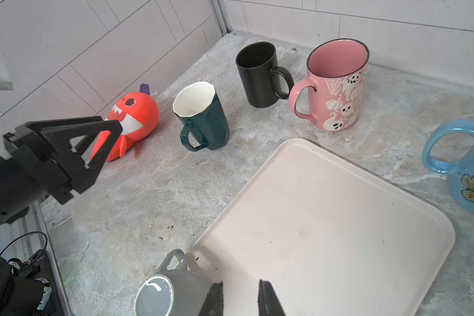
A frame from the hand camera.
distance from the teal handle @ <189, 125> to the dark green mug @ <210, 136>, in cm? 5.6 centimeters
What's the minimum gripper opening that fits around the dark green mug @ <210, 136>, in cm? 7.8 centimeters
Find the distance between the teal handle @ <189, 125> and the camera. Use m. 0.394 meters
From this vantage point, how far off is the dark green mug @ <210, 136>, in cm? 43.7 centimeters
